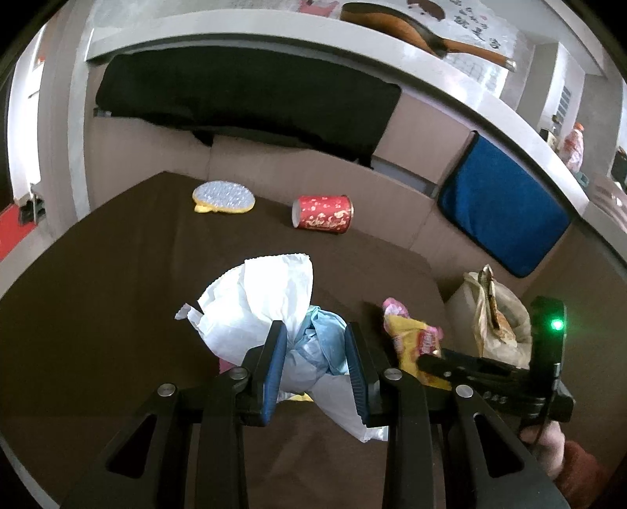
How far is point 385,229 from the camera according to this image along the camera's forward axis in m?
0.452

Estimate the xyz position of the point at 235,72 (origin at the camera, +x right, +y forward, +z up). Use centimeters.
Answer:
(-13.0, 28.8, 31.8)

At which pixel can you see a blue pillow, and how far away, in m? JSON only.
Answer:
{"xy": [502, 208], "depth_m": 0.368}

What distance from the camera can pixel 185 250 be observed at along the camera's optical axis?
0.264 meters

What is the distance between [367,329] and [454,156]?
1.095 ft

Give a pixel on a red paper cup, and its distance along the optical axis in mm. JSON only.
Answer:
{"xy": [323, 213], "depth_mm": 364}

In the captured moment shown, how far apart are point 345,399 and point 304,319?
0.158 feet

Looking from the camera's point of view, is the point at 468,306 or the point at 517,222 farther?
the point at 517,222

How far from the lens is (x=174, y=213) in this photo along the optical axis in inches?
12.19

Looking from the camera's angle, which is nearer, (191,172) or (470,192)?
(470,192)

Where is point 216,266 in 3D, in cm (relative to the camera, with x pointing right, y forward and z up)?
(-11.3, 26.3, -0.2)

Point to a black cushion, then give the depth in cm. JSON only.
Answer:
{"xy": [243, 98], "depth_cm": 31.5}

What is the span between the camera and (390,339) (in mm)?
260

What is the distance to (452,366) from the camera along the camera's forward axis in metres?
0.184

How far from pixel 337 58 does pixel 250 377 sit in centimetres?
42.9

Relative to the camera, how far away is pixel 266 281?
12.7 centimetres

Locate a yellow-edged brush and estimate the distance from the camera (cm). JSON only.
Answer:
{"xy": [223, 198], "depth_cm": 36.0}

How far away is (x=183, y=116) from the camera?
1.085ft

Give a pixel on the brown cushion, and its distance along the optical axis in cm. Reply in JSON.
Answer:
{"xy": [118, 274], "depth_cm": 19.8}

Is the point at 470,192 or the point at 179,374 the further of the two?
the point at 470,192

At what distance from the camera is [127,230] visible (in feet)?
0.815

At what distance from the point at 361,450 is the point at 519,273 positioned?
1.871 ft
